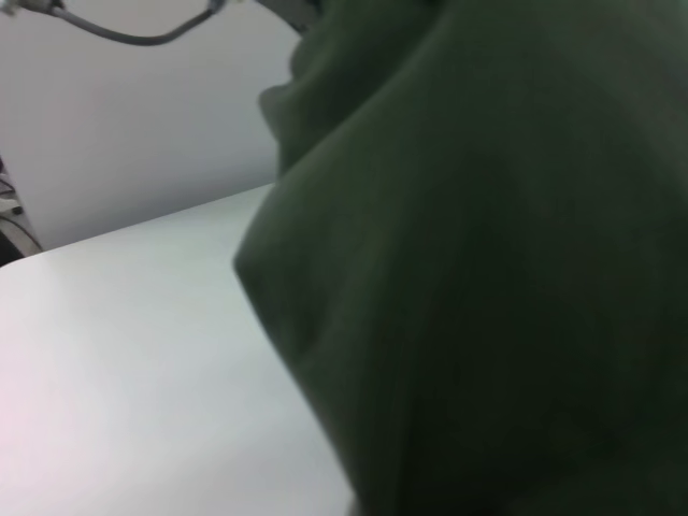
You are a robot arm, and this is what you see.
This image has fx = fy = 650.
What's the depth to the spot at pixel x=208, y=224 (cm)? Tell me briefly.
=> From the lens, the spot at pixel x=208, y=224 is about 60.5 centimetres away.
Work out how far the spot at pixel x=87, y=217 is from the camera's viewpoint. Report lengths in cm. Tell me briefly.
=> The z-distance from the camera to the spot at pixel x=87, y=217 is 65.8 centimetres.
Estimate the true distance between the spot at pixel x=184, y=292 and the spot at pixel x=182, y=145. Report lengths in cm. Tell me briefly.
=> Between the spot at pixel x=184, y=292 and the spot at pixel x=182, y=145, the distance is 22.9 centimetres.
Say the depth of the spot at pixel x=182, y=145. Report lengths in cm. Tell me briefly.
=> Looking through the camera, the spot at pixel x=182, y=145 is about 66.2 centimetres away.
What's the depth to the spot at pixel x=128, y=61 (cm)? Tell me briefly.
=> The spot at pixel x=128, y=61 appears at a camera distance of 61.6 centimetres.
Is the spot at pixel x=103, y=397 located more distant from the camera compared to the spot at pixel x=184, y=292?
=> No
